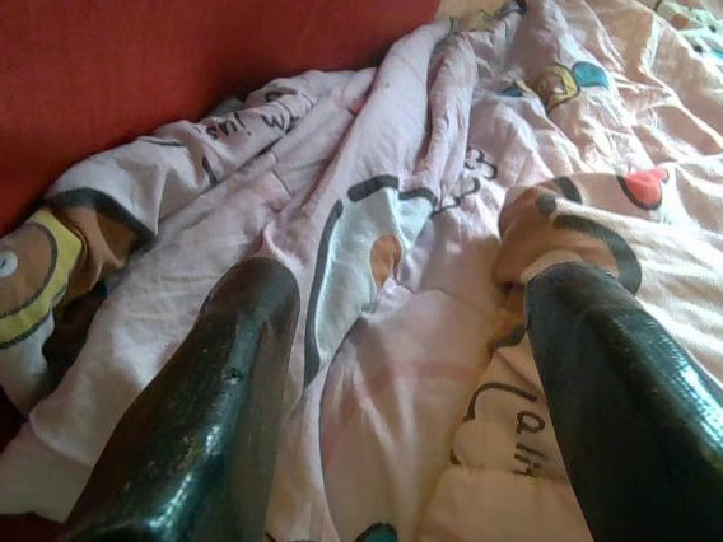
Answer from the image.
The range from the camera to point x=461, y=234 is 36.0 centimetres.
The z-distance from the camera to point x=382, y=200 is 32.7 centimetres.
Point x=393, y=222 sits 32.7 centimetres from the camera.
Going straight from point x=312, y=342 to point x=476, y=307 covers 10.1 centimetres.
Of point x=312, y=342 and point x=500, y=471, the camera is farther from point x=312, y=342.
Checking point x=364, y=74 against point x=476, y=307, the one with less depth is point x=476, y=307.
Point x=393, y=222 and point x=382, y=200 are 1.6 centimetres apart.
